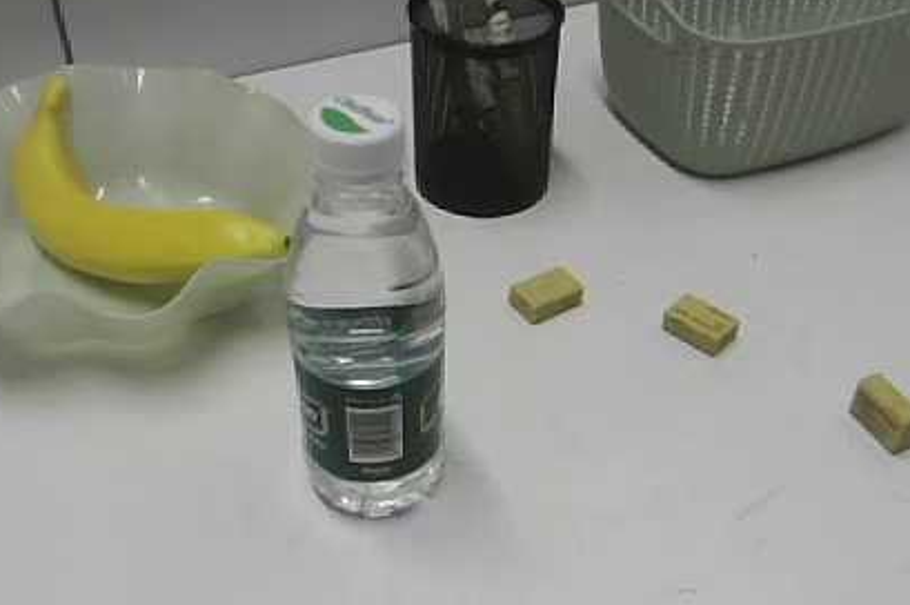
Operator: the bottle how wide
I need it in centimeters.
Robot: It measures about 5.3 cm.
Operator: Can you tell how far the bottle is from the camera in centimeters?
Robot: About 36.5 cm.
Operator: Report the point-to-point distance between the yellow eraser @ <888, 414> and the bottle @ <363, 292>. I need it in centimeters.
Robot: Best guess: 24.9 cm.
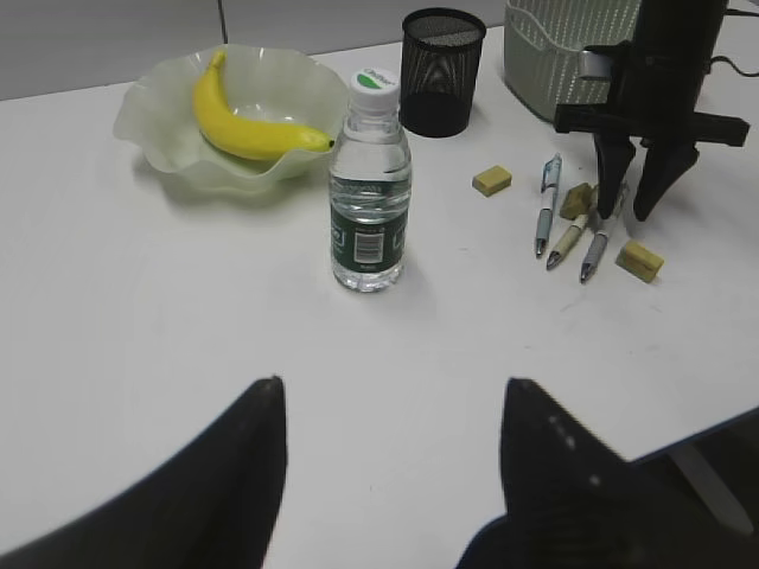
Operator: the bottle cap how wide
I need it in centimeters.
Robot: It measures about 2.8 cm.
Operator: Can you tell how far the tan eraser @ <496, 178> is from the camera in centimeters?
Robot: About 54.2 cm.
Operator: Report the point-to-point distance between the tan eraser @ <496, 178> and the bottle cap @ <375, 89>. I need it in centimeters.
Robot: Best guess: 23.2 cm.
